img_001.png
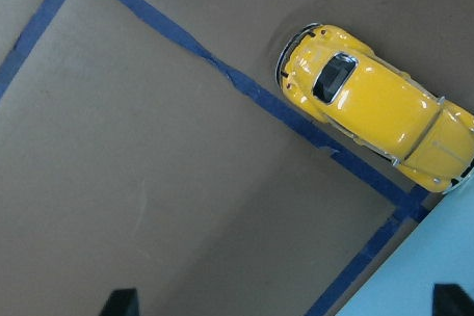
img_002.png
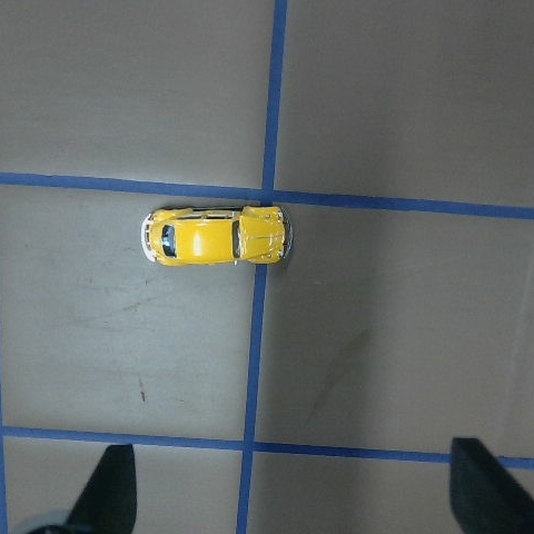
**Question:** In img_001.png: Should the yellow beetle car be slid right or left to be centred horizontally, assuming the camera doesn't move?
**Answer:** Left.

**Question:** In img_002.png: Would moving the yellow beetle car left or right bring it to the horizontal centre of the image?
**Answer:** Right.

